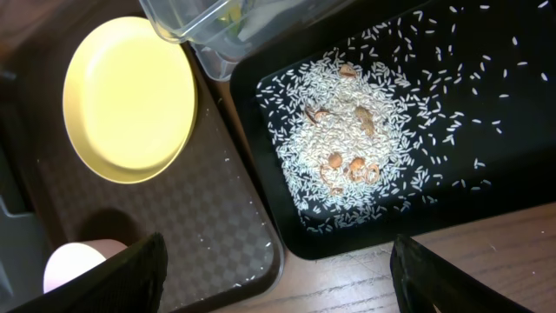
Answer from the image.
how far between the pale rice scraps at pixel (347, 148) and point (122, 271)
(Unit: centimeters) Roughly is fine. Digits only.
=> 21
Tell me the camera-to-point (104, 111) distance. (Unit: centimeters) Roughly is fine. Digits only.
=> 35
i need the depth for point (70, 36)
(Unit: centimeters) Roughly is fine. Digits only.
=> 36
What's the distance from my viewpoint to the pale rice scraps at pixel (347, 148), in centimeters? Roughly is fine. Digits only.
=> 26
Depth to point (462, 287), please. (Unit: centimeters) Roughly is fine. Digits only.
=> 6
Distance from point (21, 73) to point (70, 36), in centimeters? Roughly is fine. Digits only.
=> 10
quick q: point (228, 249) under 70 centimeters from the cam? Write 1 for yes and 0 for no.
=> 1
